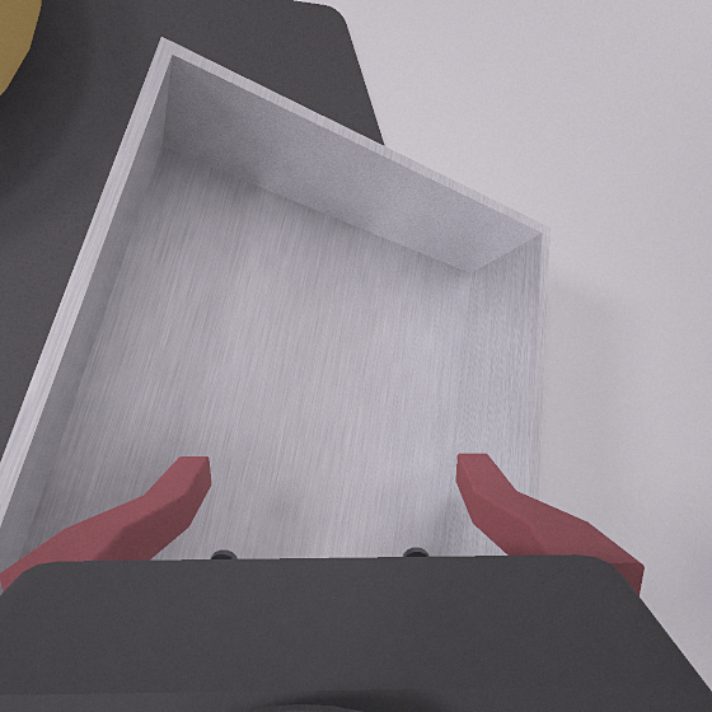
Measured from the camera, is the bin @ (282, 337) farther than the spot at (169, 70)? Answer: yes
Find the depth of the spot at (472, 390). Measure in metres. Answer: 0.24 m
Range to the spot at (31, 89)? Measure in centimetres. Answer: 20 cm
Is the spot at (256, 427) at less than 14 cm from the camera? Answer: no
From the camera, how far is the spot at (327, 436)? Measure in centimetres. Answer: 22 cm
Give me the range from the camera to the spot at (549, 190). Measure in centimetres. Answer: 33 cm
